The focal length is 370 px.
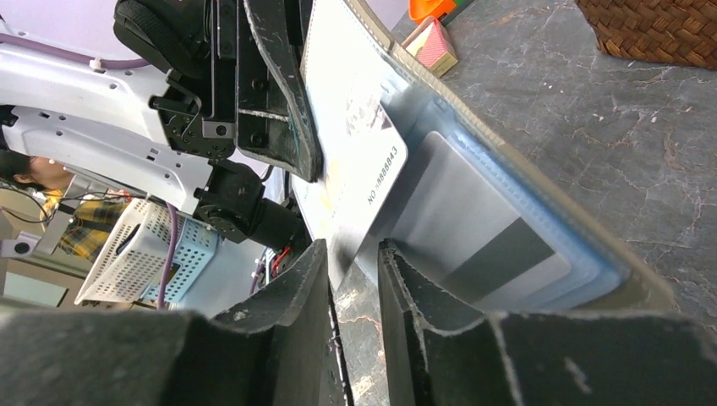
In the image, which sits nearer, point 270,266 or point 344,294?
point 344,294

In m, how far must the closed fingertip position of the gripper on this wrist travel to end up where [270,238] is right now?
0.37

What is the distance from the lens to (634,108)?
234 millimetres

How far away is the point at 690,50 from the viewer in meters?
0.21

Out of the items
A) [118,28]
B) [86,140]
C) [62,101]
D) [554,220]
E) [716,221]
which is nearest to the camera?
[554,220]

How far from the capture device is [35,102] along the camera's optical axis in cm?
32.7

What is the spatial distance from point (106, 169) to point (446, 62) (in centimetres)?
40.4

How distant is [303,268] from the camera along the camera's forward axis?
0.11m

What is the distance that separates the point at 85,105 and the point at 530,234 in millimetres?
374

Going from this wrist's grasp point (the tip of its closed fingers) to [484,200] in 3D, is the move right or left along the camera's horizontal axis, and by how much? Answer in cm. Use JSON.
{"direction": "right", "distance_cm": 4.1}

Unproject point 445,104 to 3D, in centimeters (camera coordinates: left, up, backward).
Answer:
(-2.6, 3.0, -10.8)

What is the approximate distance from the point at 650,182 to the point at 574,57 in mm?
133

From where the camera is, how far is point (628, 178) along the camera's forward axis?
21.8 centimetres

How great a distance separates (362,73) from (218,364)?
100 millimetres

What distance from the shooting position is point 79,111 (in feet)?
1.08

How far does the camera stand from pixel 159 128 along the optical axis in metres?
0.32

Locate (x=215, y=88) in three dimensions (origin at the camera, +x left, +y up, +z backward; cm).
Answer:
(8.2, 6.7, -21.0)

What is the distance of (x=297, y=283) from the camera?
9.6cm

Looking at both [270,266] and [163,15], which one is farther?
[270,266]

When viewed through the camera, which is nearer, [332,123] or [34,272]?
[332,123]

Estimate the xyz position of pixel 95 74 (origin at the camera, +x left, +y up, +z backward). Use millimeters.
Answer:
(220, 109, -306)

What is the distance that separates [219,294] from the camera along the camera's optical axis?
0.68 meters

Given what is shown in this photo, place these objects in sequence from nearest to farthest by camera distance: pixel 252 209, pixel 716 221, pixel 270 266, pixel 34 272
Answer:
pixel 716 221, pixel 252 209, pixel 270 266, pixel 34 272

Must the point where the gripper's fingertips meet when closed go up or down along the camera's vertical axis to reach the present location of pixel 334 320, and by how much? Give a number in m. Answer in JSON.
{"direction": "down", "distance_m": 0.104}

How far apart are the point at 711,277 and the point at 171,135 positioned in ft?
1.25

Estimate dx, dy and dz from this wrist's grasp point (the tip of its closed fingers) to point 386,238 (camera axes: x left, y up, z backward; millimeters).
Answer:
(-13, 3, 6)

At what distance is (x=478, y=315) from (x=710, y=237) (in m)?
0.18
